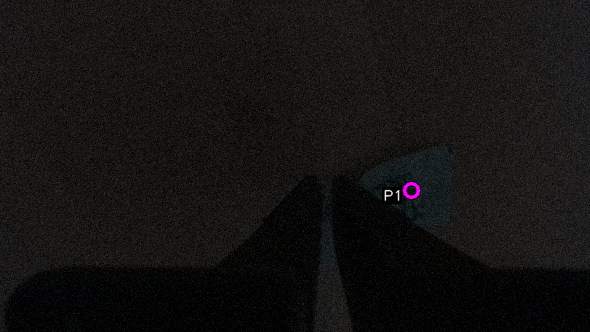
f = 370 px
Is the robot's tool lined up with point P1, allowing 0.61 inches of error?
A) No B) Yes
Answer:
A) No
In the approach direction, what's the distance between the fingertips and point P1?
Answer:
0.4 inches
